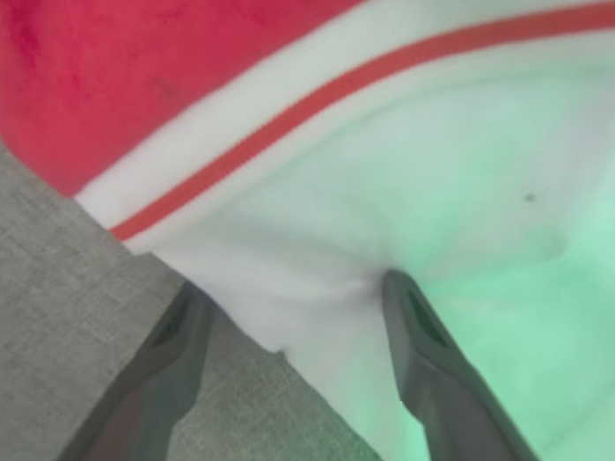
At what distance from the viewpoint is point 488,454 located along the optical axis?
0.065m

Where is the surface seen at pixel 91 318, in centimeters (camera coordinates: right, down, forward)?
(-5.3, 2.2, 10.5)

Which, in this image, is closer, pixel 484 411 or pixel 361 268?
pixel 484 411

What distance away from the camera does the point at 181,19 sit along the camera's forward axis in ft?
0.264

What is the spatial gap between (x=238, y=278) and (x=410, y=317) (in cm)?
3.7

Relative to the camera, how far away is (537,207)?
90mm

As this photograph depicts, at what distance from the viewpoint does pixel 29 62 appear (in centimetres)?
8.1

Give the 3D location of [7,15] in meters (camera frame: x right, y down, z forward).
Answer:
(-0.057, -0.041, 0.076)

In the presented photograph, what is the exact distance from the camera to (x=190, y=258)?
9.5 cm

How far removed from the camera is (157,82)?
83mm

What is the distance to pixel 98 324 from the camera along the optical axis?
0.347 ft

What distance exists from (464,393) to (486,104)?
0.055 metres

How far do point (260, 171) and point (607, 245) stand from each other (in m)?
0.075

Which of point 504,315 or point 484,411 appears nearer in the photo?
point 484,411

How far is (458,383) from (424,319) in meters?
0.016

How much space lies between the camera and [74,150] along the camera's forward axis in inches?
3.45

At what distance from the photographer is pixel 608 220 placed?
0.092 metres

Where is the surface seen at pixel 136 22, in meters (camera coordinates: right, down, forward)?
(-0.033, -0.040, 0.080)
